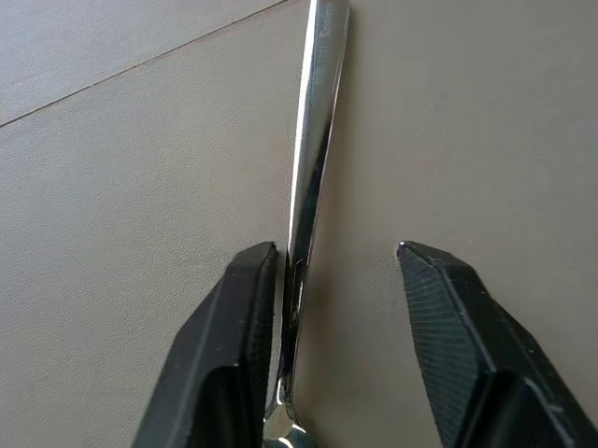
Q1. distance from camera to the surface at (579, 291) in centimeters?
A1. 9.6

Q2. What distance separates the surface at (187, 359) from the camera in centimeters?
A2. 6.2

Q3. From where this photo was taken, how far away is the surface at (405, 41) in centimeters?
A3. 11.2

Q4. Tell me the distance between the camera and the surface at (578, 328). In centimeters, please.
A4. 9.3

Q5. Looking at this photo, what's the depth of the surface at (300, 363) in centimeters?
A5. 9.9

Q6. How far is the surface at (135, 80) from me, looking through this camera in centimeters?
A6. 11.6

Q7. Give me the range from the camera to the surface at (157, 307). In centimeters, please.
A7. 9.9

Q8. Distance, the surface at (579, 291) to the surface at (135, 80) in centimeters?
A8. 14.2

